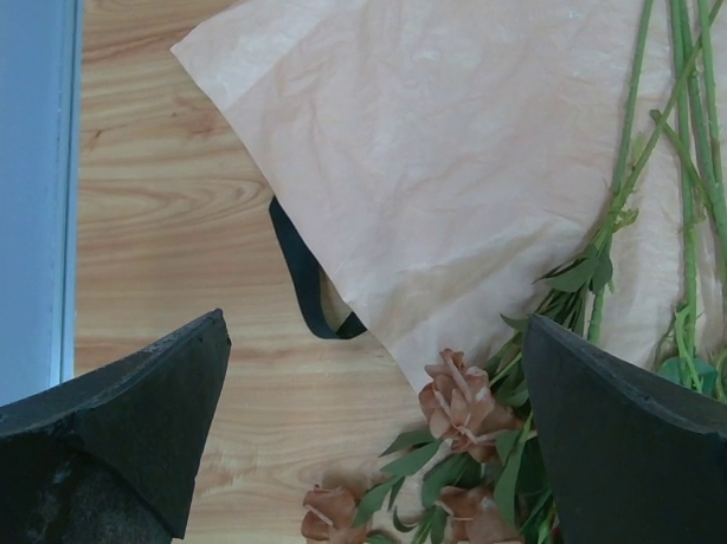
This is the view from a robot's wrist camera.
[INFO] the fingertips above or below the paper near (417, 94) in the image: below
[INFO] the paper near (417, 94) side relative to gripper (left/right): right
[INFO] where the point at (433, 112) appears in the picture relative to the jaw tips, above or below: above
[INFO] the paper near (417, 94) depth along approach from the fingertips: 23.7cm
